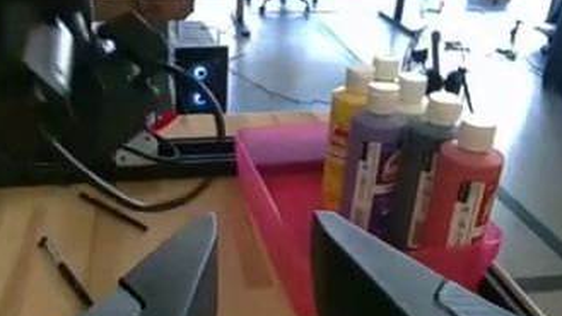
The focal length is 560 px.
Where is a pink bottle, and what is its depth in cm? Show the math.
Location: (470, 159)
Edge pixels: (453, 246), (478, 120)
Size in pixels = sqrt((478 - 453)^2 + (246 - 120)^2) = 128 px
True size: about 10.6 cm
Depth = focal length * true size / size in pixels = 560 * 10.6 / 128 = 46.4 cm
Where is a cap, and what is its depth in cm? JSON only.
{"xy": [443, 106], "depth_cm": 47.3}
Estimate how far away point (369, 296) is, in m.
0.076
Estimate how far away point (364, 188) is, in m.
0.519
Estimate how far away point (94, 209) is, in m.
0.611
